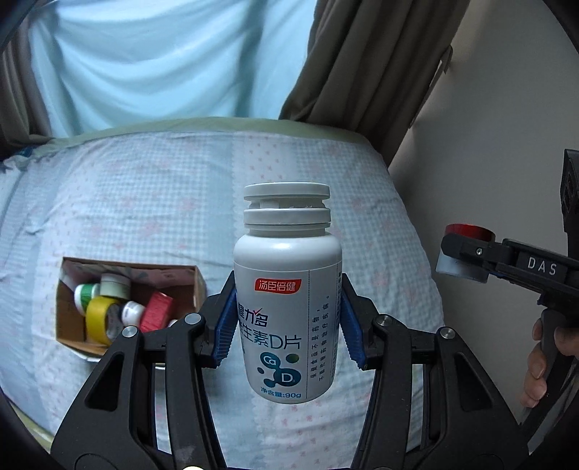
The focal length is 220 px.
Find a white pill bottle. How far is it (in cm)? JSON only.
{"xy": [288, 261], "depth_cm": 7.1}
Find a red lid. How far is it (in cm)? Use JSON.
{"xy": [469, 230], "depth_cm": 14.3}
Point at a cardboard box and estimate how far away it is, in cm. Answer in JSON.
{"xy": [181, 283], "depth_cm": 36.7}
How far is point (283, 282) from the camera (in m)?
0.07
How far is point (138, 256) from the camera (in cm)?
38.5
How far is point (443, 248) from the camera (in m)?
0.15
